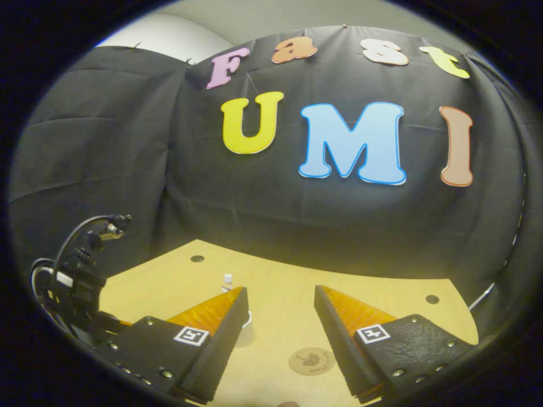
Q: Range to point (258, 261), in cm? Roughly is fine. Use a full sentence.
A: The distance between the lens and point (258, 261) is 65 centimeters.
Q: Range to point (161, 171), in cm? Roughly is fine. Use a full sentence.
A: The distance between the lens and point (161, 171) is 95 centimeters.
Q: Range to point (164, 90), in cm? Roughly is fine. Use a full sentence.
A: The distance between the lens and point (164, 90) is 80 centimeters.
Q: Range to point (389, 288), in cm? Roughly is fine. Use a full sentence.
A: The distance between the lens and point (389, 288) is 44 centimeters.
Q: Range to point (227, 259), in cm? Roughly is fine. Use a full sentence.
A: The distance between the lens and point (227, 259) is 65 centimeters.
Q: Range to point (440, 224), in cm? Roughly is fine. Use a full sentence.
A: The distance between the lens and point (440, 224) is 40 centimeters.
